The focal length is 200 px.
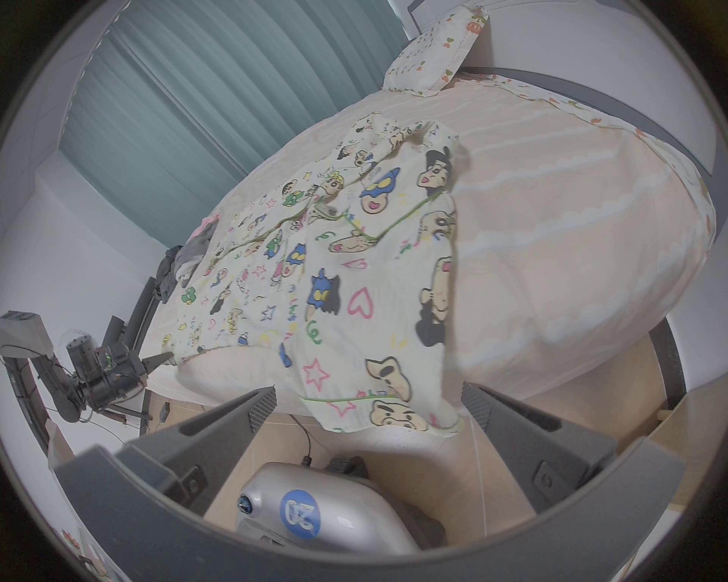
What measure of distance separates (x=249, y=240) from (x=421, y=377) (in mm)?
391

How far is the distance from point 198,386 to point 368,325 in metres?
0.38

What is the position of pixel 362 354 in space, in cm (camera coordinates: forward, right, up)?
(13.4, -0.1, -4.3)

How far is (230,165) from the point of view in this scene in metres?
1.34

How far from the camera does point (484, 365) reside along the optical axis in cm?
11.4

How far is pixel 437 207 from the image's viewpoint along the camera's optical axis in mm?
157

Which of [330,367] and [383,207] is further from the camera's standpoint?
[383,207]

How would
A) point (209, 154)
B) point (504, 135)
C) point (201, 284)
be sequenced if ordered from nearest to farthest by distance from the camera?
point (504, 135) → point (201, 284) → point (209, 154)

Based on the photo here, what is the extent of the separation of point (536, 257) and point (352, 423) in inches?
7.85

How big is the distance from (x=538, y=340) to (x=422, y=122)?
0.32m

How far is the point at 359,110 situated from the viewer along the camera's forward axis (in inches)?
26.91

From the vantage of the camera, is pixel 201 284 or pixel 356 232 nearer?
pixel 356 232

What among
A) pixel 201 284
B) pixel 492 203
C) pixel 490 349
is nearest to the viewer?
pixel 490 349

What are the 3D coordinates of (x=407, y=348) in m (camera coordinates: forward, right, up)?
(0.117, 0.027, -0.035)

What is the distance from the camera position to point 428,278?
129 millimetres

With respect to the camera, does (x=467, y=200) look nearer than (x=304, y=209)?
Yes

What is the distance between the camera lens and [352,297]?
146 millimetres

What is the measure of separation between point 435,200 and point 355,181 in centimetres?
16.0

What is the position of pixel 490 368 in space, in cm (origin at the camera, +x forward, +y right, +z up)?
(11.3, 8.5, -5.1)

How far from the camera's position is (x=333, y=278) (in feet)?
0.52

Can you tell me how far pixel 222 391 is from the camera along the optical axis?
0.24m

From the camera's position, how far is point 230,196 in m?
1.08

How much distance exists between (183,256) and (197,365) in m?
0.53
